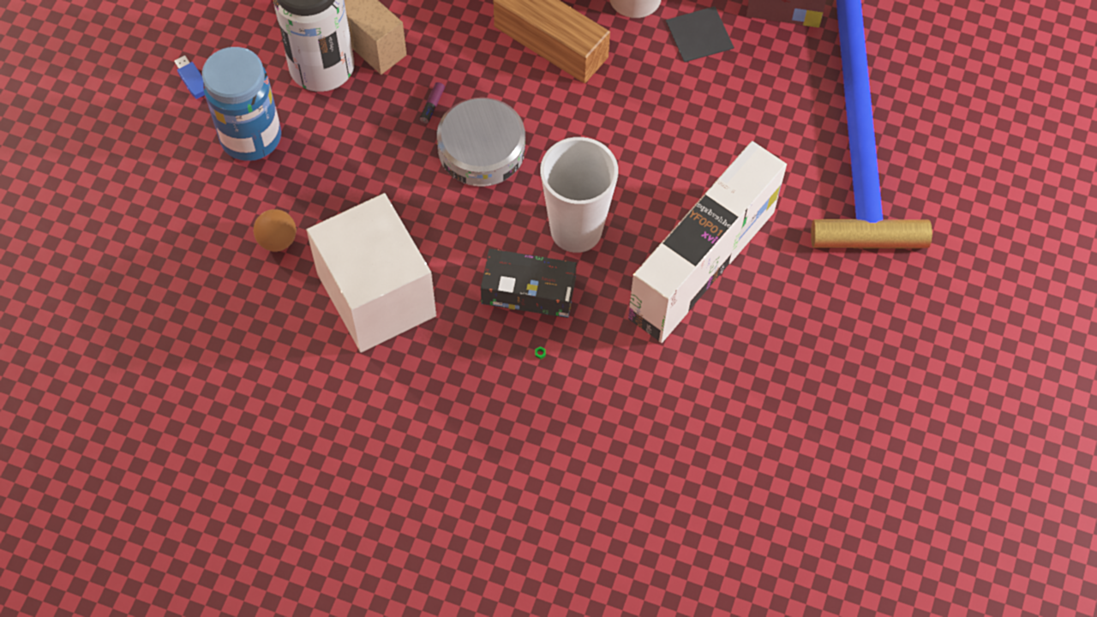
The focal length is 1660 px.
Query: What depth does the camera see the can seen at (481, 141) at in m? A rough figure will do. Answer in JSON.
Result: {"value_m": 1.6}
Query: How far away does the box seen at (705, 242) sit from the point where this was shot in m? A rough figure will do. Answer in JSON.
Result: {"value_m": 1.5}
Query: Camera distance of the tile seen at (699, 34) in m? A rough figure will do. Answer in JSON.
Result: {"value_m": 1.7}
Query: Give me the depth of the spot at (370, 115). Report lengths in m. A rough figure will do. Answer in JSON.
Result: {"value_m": 1.7}
